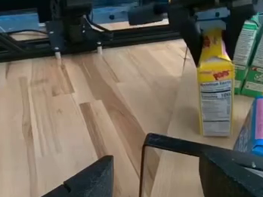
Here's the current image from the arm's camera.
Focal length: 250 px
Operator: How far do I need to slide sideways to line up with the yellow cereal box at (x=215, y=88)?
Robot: 8.7 cm right
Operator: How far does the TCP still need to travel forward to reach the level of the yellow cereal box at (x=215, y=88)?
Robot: ~19.6 cm
